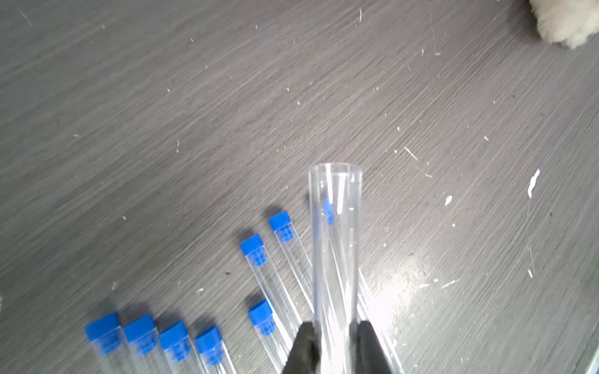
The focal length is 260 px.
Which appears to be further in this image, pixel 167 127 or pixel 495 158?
pixel 495 158

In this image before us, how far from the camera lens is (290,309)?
20.1cm

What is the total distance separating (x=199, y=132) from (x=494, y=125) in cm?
29.5

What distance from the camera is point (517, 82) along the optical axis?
0.909 feet

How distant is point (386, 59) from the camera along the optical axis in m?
0.253

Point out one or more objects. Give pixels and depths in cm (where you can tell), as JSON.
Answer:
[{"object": "open test tube", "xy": [335, 248]}, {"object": "worktop", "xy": [154, 129], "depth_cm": 20.9}, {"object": "stoppered tubes", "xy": [210, 346], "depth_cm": 17.9}, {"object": "blue stopper", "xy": [102, 330], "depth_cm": 17.5}]

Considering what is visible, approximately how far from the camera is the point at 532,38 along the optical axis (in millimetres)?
293

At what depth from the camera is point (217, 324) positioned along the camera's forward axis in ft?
0.634

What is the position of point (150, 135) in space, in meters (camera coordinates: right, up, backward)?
(-0.109, 0.036, -0.207)

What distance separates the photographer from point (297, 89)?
0.232 meters

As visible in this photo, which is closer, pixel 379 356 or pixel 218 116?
pixel 379 356

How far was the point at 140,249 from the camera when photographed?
19.4 centimetres

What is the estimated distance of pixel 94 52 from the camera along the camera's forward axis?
212mm

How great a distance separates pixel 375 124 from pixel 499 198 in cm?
15.2

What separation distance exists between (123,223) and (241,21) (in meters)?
0.180

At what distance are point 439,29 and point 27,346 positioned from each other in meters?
0.419

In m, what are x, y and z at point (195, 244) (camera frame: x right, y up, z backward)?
(-0.075, -0.040, -0.199)

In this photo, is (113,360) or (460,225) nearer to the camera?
(113,360)
